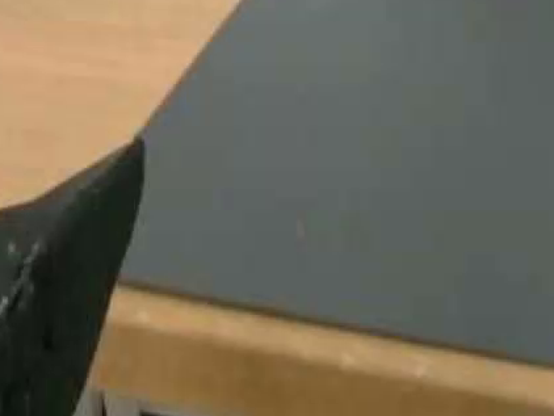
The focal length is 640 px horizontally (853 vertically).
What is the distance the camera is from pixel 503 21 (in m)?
0.409

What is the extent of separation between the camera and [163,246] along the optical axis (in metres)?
0.225

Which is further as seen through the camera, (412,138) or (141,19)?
(141,19)

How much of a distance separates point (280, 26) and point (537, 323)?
0.224 m

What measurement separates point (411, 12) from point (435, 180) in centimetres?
17.5

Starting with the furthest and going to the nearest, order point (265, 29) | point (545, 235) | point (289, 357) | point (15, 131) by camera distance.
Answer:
point (265, 29) > point (15, 131) > point (545, 235) > point (289, 357)

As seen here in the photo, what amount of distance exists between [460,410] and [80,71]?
23.2cm

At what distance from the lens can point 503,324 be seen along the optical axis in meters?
0.204

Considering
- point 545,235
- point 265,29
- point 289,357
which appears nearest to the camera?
point 289,357

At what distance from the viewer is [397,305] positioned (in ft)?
0.689

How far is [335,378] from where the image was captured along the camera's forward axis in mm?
203

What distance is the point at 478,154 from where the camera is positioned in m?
0.279

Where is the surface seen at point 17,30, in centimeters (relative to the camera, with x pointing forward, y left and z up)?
(37.1, 14.4, 7.5)

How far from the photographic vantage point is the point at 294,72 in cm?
33.4

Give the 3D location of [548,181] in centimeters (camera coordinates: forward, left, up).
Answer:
(26.4, -11.6, 0.8)

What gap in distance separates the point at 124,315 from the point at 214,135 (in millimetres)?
89

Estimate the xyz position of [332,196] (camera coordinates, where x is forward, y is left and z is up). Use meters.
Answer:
(0.253, -0.023, 0.004)

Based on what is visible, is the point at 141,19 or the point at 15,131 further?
the point at 141,19

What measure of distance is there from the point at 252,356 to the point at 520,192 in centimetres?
12.8

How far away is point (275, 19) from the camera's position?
0.391 m

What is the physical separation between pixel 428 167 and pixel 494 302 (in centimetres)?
7.0

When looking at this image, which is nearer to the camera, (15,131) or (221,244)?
(221,244)

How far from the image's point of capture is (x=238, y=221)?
0.237m
